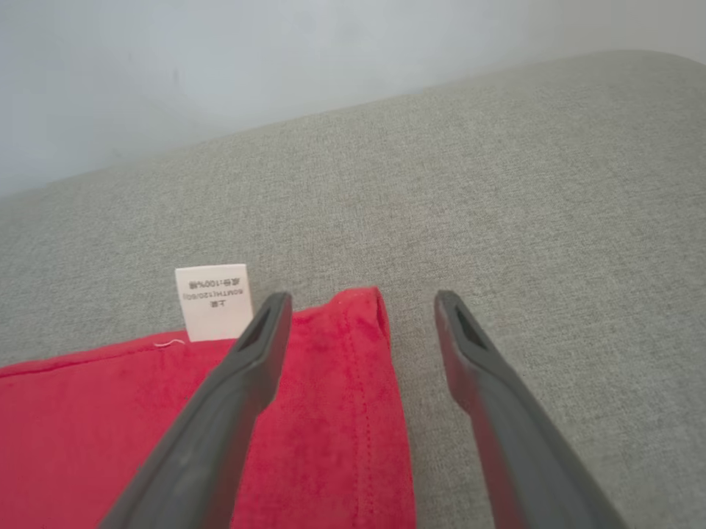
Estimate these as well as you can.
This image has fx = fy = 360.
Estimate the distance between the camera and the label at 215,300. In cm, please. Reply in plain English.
The depth is 13.3 centimeters.
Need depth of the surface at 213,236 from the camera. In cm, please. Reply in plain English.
The camera is 18.4 centimeters from the surface at 213,236.
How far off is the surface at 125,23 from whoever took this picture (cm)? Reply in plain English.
31.8 centimeters.
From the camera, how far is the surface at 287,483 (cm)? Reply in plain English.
It's about 11.5 centimeters away.
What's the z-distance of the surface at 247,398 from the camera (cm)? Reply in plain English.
Its depth is about 7.6 centimeters.
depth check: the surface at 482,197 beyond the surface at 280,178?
No.
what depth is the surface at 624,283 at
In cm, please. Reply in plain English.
I'd estimate 13.8 centimeters.
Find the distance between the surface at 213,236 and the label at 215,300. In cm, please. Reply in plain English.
6.1 centimeters or so.
